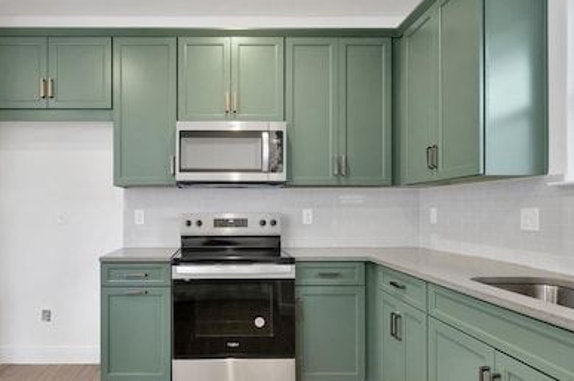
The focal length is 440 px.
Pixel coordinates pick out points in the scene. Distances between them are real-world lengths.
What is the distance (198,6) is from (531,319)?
9.19 feet

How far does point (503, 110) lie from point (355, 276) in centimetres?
130

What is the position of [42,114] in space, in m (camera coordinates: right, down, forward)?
(-1.78, -0.55, 2.95)

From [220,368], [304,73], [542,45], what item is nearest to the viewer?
[542,45]

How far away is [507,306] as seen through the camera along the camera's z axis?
1.55 meters

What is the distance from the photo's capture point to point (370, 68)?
10.7ft

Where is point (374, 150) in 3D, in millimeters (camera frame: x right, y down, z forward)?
(598, -281, 3251)

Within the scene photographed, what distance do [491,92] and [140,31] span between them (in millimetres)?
2240

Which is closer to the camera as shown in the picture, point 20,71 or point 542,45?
point 542,45

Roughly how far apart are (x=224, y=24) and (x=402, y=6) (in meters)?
1.32

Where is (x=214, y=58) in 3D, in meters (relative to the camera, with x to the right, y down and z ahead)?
(-0.53, -0.94, 3.09)

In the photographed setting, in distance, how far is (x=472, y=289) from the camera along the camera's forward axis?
177cm

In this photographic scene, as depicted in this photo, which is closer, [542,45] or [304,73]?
[542,45]

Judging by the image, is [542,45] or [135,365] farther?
[135,365]

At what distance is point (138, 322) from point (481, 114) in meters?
2.25

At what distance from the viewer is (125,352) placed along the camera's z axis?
105 inches

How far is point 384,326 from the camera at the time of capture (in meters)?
2.73

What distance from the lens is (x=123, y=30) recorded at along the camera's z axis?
2997 mm

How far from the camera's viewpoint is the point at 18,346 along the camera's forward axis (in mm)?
3111

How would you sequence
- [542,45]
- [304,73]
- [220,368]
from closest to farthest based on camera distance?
[542,45]
[220,368]
[304,73]

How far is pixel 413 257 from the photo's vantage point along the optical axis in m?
2.85

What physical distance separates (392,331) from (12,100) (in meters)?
2.98

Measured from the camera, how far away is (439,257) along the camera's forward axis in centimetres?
289
